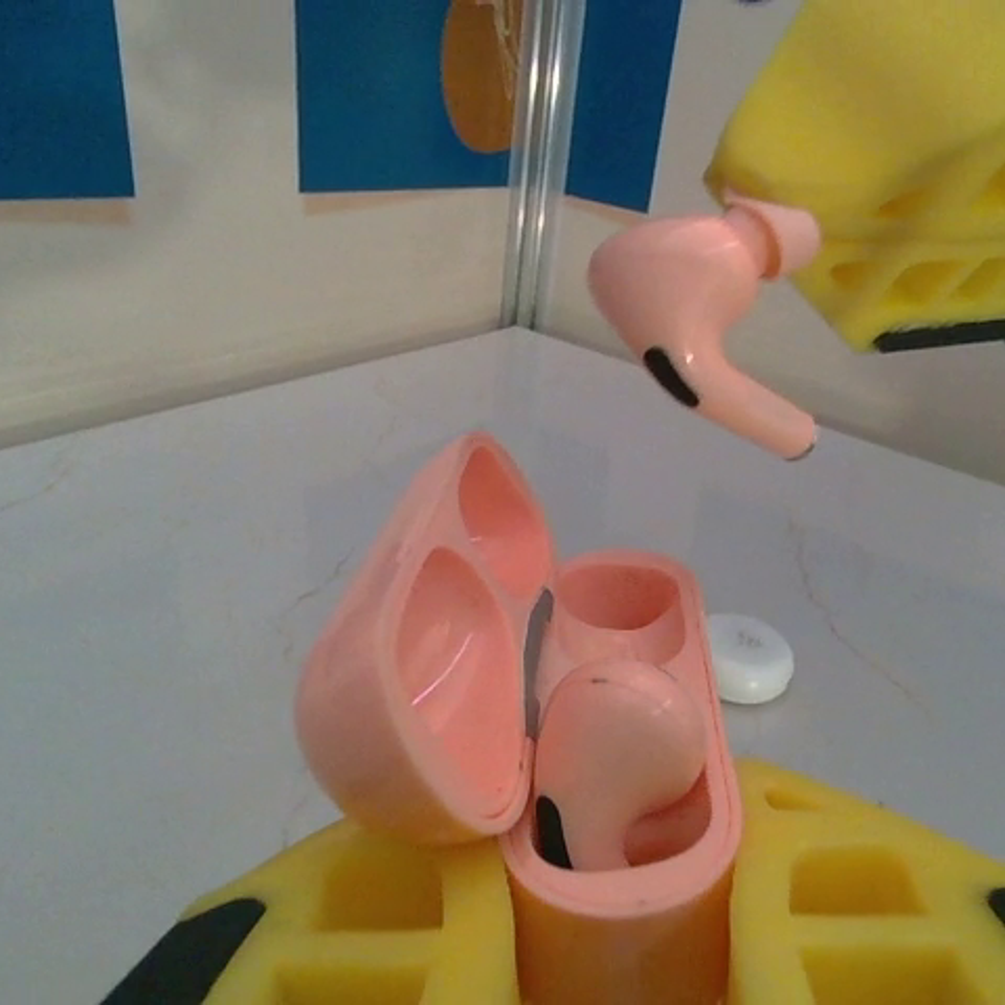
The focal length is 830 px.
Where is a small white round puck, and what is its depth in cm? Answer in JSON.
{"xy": [752, 658], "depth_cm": 35.7}
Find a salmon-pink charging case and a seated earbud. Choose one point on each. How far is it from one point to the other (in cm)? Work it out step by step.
Salmon-pink charging case: pixel (459, 622), depth ≈ 7.8 cm
Seated earbud: pixel (622, 727), depth ≈ 6.8 cm
Offset in the image plane ≈ 1.7 cm
Depth offset = 7.8 - 6.8 = 1.0 cm
Distance = √(offset in the image plane² + depth offset²) = √(1.7² + 1.0²) = 2.0 cm
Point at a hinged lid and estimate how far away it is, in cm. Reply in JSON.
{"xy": [428, 654], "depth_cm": 7.2}
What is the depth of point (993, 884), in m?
0.064
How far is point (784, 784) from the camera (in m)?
0.080
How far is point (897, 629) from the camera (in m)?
0.427
